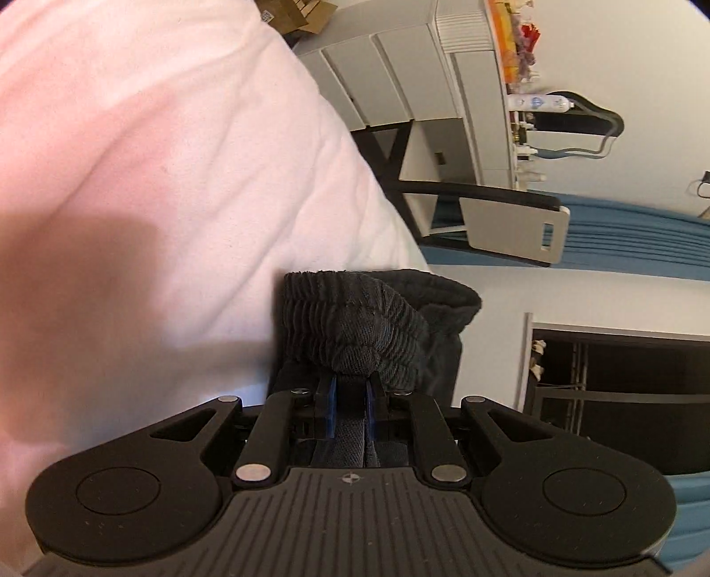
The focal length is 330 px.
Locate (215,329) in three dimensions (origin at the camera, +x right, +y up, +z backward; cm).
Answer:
(-6.5, -1.5, -15.1)

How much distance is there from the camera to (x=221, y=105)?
13.1 centimetres

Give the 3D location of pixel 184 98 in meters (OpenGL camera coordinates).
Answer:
(-0.072, 0.087, -0.113)

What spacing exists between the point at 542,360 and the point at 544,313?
25.1cm

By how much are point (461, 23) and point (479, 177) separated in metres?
0.61

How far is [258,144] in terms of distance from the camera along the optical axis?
159mm

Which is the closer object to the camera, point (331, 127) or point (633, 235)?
point (331, 127)

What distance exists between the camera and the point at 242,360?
16.9cm

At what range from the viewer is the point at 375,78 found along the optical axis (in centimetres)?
82.4

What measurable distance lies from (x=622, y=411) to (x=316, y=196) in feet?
5.99

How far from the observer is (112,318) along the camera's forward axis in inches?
4.06

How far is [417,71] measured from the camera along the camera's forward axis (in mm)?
761

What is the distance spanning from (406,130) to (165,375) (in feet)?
3.89

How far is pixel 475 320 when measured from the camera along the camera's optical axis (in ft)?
5.35

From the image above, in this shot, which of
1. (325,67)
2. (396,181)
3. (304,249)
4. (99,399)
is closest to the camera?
(99,399)

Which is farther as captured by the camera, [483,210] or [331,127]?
[483,210]

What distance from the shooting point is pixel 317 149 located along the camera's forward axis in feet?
0.70

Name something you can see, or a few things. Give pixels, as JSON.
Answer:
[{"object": "soft ribbed waistband", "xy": [355, 320]}]
